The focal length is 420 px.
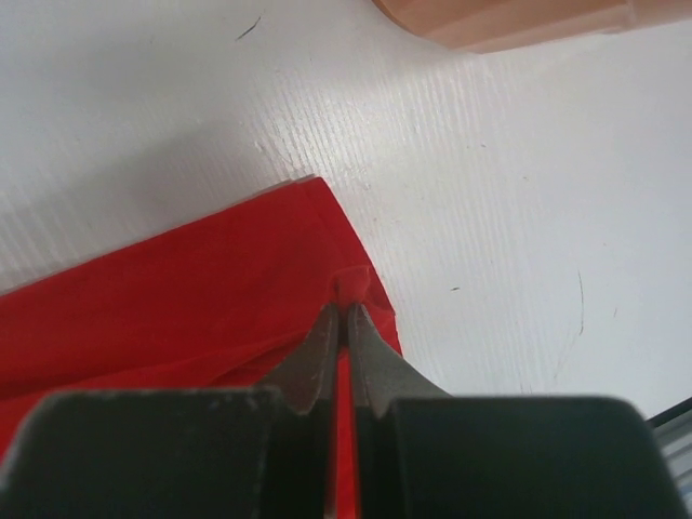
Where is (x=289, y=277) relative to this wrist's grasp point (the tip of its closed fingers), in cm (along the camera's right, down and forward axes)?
(-2.9, -1.1, 7.0)

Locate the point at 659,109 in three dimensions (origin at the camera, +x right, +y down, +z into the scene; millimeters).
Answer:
(189, -94, 253)

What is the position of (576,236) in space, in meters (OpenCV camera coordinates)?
(0.145, -0.018, 0.264)

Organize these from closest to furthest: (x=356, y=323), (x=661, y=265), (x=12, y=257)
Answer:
(x=356, y=323), (x=12, y=257), (x=661, y=265)

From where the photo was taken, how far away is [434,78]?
0.21m

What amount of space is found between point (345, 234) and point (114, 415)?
19.3 cm

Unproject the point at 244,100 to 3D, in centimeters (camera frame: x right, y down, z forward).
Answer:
(-4.8, -7.7, 19.5)

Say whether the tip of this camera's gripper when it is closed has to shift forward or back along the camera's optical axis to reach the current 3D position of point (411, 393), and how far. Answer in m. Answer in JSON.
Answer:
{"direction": "back", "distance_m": 0.116}

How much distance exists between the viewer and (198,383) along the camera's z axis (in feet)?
0.71

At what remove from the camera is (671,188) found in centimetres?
27.3

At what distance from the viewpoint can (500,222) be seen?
24.8 cm

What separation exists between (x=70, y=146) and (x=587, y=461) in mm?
216

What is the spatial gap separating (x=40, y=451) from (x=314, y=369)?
0.06 metres

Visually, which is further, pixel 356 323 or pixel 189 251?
pixel 189 251

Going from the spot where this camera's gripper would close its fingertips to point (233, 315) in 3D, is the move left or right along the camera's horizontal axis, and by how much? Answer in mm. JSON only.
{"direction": "left", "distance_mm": 58}

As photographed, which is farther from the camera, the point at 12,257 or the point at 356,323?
the point at 12,257

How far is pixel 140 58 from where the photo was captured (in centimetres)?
18.0

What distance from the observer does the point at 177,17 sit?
0.590 ft

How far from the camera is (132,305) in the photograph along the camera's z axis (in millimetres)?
205

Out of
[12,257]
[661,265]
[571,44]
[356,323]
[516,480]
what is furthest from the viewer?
[661,265]

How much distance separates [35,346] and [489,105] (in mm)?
257

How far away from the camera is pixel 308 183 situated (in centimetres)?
21.3

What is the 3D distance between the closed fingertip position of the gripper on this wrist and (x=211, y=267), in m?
0.09

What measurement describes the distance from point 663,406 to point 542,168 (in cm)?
23.7

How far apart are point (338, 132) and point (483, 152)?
3.27 inches

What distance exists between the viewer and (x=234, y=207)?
0.21m

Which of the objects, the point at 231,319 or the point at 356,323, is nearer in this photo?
the point at 356,323
